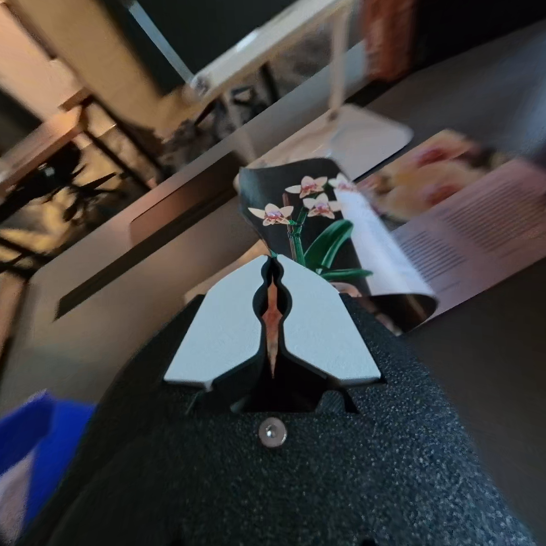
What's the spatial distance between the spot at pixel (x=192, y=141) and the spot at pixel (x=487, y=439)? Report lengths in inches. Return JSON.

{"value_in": 102.9}

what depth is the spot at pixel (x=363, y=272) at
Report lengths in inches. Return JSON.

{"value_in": 6.3}

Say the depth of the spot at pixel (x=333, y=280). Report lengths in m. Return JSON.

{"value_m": 0.159}

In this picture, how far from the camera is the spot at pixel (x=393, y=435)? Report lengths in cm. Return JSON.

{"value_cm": 4.9}

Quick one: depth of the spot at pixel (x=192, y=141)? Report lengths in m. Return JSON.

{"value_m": 2.186}

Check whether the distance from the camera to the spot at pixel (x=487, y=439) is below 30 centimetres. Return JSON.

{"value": true}

